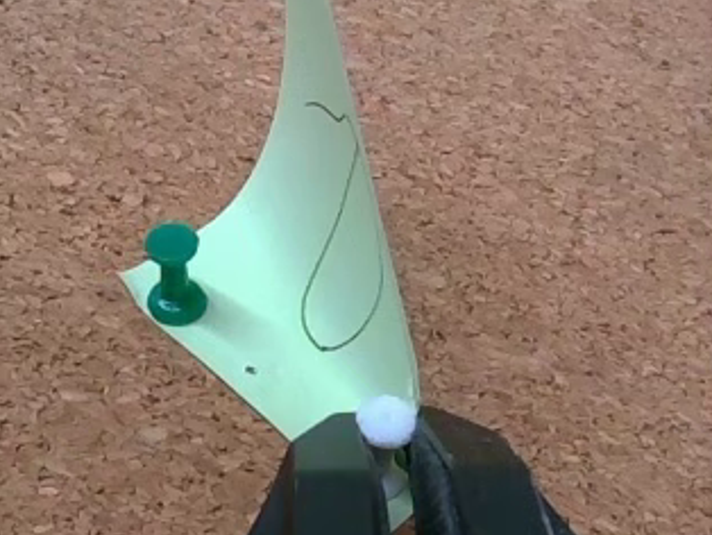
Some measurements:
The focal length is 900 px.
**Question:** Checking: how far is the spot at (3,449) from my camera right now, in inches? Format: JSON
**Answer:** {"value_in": 3.9}

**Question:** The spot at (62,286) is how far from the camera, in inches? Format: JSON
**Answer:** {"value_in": 4.6}

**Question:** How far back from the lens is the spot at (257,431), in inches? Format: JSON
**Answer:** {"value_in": 4.2}

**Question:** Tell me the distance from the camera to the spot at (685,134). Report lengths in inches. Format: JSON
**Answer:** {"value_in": 6.5}

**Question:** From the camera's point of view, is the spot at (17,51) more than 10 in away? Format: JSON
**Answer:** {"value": false}

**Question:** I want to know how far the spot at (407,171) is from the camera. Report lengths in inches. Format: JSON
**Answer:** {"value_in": 5.7}

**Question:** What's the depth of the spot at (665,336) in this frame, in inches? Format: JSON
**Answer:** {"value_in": 5.1}

